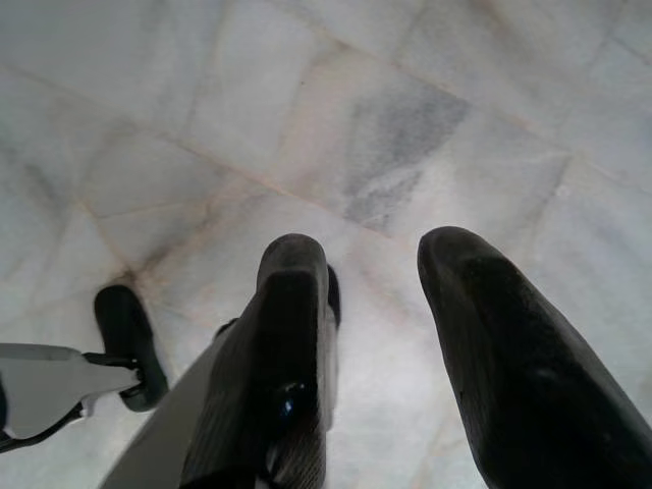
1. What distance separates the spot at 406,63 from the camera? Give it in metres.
It's 0.632 m away.
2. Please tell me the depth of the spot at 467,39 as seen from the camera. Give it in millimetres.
The camera is 633 mm from the spot at 467,39.
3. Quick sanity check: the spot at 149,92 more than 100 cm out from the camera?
No
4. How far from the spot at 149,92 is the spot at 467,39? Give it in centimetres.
Around 50.9 cm.
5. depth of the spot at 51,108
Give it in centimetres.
64.5 cm from the camera.
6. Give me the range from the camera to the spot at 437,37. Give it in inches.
Close to 24.9 in.
